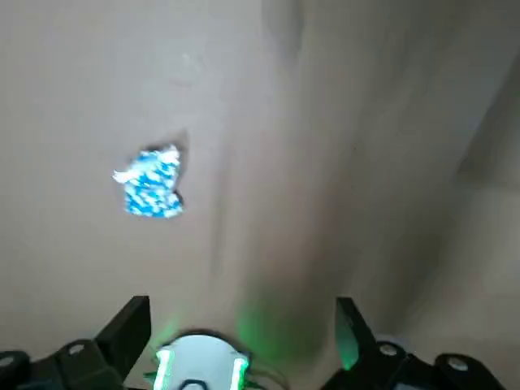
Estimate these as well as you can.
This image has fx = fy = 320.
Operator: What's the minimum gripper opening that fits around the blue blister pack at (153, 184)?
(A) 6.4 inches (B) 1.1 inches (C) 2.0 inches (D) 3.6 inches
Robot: (D)
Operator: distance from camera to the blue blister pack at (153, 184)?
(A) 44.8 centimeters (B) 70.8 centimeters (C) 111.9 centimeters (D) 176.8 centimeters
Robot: (A)
